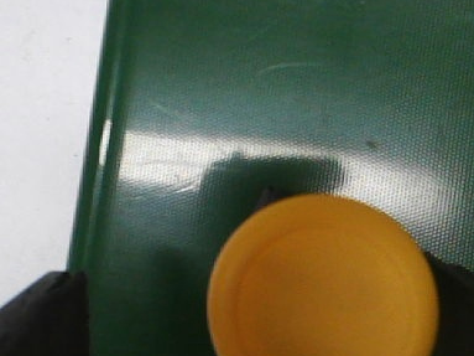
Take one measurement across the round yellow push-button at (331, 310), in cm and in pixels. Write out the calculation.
Actual span ≈ 4.2 cm
Opposite edges: (208, 310), (437, 310)
Span in pixels = 437 - 208 = 229 px
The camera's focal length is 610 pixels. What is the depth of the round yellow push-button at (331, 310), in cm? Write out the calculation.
Depth = focal length * actual span / span in pixels = 610 * 4.2 / 229 = 11.2 cm
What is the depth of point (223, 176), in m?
0.18
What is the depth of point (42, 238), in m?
0.25
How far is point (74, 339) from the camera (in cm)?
11.0
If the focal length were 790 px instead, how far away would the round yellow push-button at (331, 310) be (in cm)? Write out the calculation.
Depth = focal length * actual span / span in pixels = 790 * 4.2 / 229 = 14.5 cm
